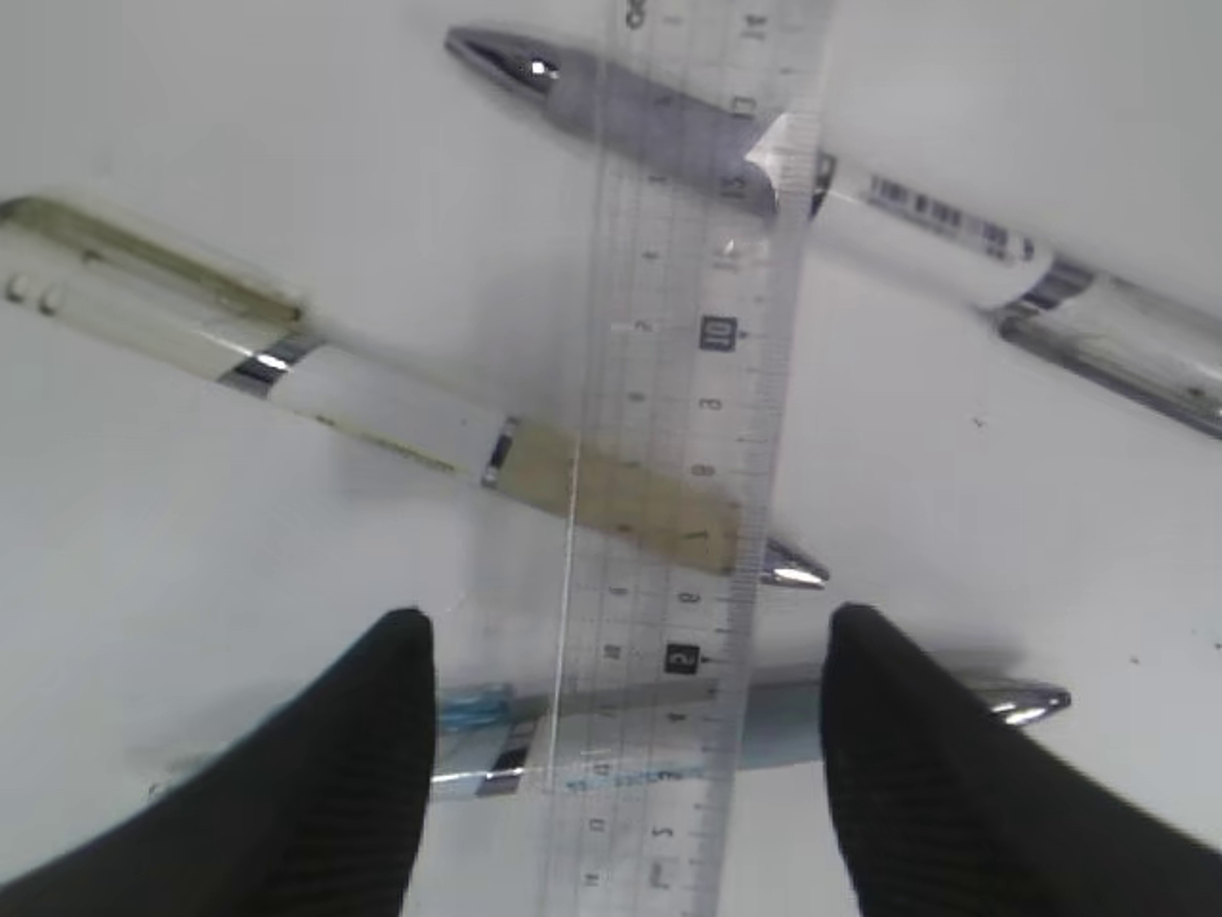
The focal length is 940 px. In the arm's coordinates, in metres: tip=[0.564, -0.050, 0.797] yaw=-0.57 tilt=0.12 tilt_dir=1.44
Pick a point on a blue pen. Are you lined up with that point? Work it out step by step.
Blue pen: at (631, 734)
Spot straight below the gripper: (634, 601)
Error right in the image ≈ 0.000 m
Error up in the image ≈ -0.022 m
Image right, in the arm's axes = (cos(yaw), sin(yaw)) = (cos(-0.57), sin(-0.57)) = (0.842, -0.540)
Image up, in the arm's axes = (-sin(yaw), cos(yaw)) = (0.540, 0.842)
Move = error right · image right + error up · image up = 0.000 · (0.842, -0.540) + (-0.022) · (0.540, 0.842) = (-0.012, -0.019) m
Goal = tip + move = (0.564, -0.050) + (-0.012, -0.019) = (0.552, -0.069) m
Length of the move = √((-0.012)² + (-0.019)²) = 0.022 m
Lined up (within 0.02 m)? 0.022 ≥ 0.02, so no
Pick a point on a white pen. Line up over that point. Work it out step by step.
White pen: at (411, 423)
Spot straight below the gripper: (634, 601)
Error right in the image ≈ -0.032 m
Error up in the image ≈ 0.028 m
Image right, in the arm's axes = (cos(yaw), sin(yaw)) = (cos(-0.57), sin(-0.57)) = (0.842, -0.540)
Image up, in the arm's axes = (-sin(yaw), cos(yaw)) = (0.540, 0.842)
Move = error right · image right + error up · image up = -0.032 · (0.842, -0.540) + 0.028 · (0.540, 0.842) = (-0.012, 0.041) m
Goal = tip + move = (0.564, -0.050) + (-0.012, 0.041) = (0.552, -0.009) m
Length of the move = √((-0.012)² + 0.041²) = 0.043 m
Lined up before the move (within 0.02 m)? 0.043 ≥ 0.02, so no
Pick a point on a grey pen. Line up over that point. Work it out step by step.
Grey pen: at (659, 125)
Spot straight below the gripper: (634, 601)
Error right in the image ≈ 0.003 m
Error up in the image ≈ 0.068 m
Image right, in the arm's axes = (cos(yaw), sin(yaw)) = (cos(-0.57), sin(-0.57)) = (0.842, -0.540)
Image up, in the arm's axes = (-sin(yaw), cos(yaw)) = (0.540, 0.842)
Move = error right · image right + error up · image up = 0.003 · (0.842, -0.540) + 0.068 · (0.540, 0.842) = (0.039, 0.056) m
Goal = tip + move = (0.564, -0.050) + (0.039, 0.056) = (0.603, 0.006) m
Length of the move = √(0.039² + 0.056²) = 0.068 m
Lined up before the move (within 0.02 m)? 0.068 ≥ 0.02, so no
